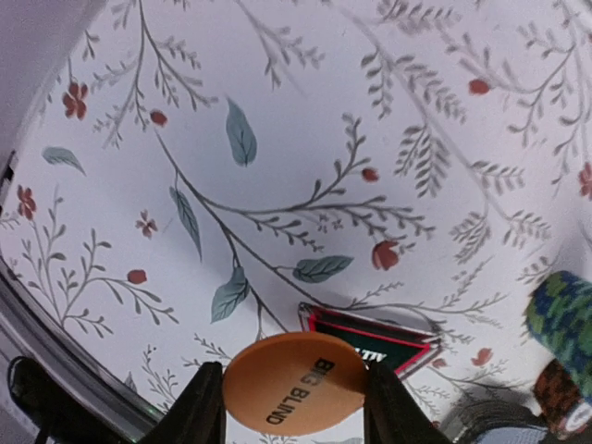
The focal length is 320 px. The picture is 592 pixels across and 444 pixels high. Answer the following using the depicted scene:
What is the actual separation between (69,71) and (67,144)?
1.41 inches

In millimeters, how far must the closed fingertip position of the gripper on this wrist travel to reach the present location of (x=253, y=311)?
41

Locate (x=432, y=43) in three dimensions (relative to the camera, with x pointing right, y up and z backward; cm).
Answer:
(5.5, 6.9, -10.4)

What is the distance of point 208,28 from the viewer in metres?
0.108

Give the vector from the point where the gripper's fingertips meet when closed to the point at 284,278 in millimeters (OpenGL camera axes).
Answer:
(-4, 27, -32)

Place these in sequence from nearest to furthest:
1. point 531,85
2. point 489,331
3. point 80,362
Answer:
point 531,85, point 489,331, point 80,362

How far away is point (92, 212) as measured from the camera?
125 mm

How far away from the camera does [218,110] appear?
0.375ft

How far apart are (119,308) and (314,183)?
11.0 cm

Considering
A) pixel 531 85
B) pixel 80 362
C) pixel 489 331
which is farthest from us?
pixel 80 362

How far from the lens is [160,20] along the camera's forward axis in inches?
4.23

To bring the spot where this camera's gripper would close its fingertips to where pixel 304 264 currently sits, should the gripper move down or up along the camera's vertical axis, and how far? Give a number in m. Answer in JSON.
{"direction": "up", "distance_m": 0.034}

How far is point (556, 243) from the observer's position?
0.380ft

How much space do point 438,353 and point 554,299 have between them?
6.2cm

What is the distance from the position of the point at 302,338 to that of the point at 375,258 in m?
0.051

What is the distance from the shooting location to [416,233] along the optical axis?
0.391 feet

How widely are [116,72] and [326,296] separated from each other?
0.434 feet

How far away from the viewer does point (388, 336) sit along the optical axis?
125 mm

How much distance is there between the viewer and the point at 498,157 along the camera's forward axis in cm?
11.1

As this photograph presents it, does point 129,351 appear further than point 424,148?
Yes

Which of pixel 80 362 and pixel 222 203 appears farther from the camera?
pixel 80 362

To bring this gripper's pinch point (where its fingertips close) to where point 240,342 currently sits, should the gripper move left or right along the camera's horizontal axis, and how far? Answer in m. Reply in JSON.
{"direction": "left", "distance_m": 0.024}

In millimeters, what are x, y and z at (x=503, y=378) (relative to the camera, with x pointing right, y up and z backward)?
(116, -89, -132)

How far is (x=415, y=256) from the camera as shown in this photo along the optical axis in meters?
0.121

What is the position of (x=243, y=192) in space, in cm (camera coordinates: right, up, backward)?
(-1.9, 1.0, -12.0)

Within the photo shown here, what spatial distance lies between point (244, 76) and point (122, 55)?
0.058 meters

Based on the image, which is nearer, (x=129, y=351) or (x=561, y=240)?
(x=561, y=240)
